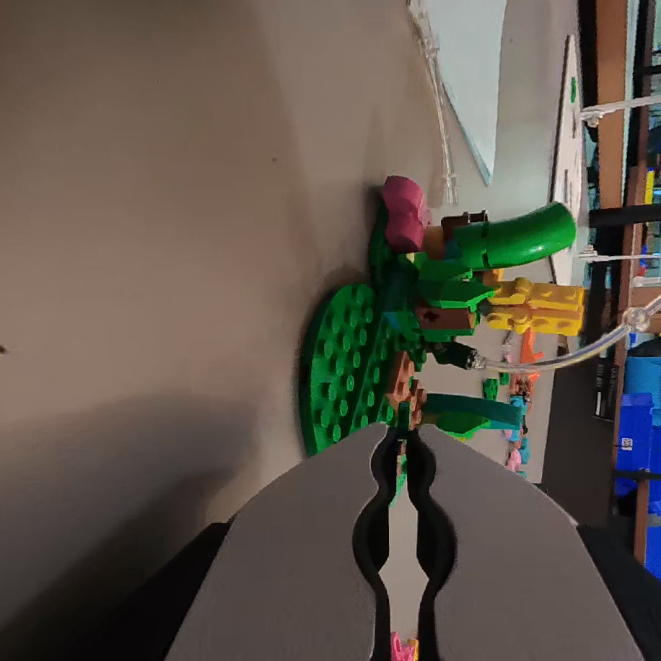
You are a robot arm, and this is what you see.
Operator: How far from the camera would you say the green brick model at (389, 330) is? (in centimetres)
Robot: Roughly 18.4 centimetres.
Operator: How far from the camera would you say the surface at (338, 638) is? (in centimetres)
Robot: Roughly 6.9 centimetres.
Operator: How far from the camera would you say the surface at (79, 582) is? (in centimetres)
Robot: Roughly 9.1 centimetres.
Operator: How far from the camera would you say the surface at (344, 577) is? (in centimetres)
Robot: Roughly 7.9 centimetres.
Operator: How far from the camera would you say the surface at (333, 128) is? (in centimetres)
Robot: Roughly 17.6 centimetres.
Operator: How far from the camera would you say the surface at (594, 372) is? (in centimetres)
Robot: Roughly 70.6 centimetres.
